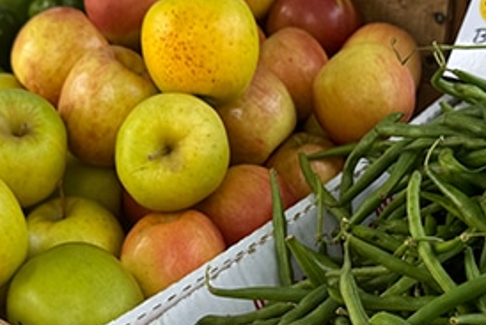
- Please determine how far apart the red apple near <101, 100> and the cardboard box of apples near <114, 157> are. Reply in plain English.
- Approximately 3.9 centimetres.
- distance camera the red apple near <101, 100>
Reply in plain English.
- It's about 75.8 centimetres away.
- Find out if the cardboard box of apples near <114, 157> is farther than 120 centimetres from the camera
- Nope
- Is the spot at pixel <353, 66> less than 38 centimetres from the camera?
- Nope
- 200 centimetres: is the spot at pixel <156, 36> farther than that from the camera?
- Nope
